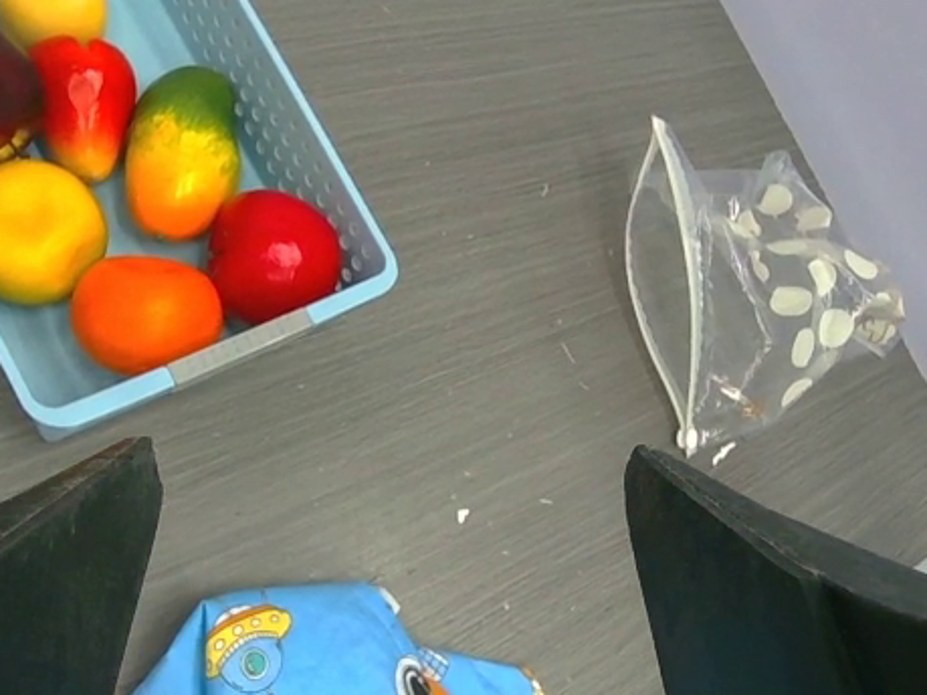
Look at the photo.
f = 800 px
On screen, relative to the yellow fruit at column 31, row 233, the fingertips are lower.
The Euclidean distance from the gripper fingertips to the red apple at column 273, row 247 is 11.9in.
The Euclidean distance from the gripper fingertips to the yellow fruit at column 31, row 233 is 12.7in.
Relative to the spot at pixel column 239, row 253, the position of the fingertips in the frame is lower.
